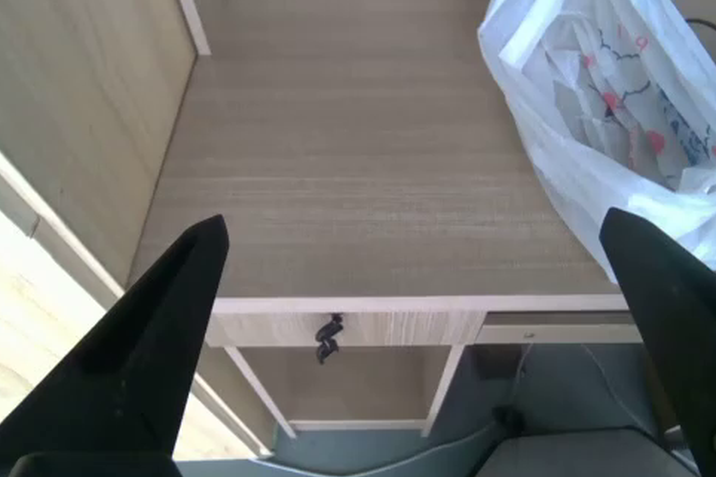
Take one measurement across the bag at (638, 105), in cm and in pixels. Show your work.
True size: about 18.0 cm
Edge pixels: (535, 171), (712, 59)
Apparent size = sqrt((712 - 535)^2 + (171 - 59)^2) = 209 px
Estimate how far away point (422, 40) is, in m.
0.591
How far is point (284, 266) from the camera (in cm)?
41.9
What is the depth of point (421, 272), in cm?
41.6
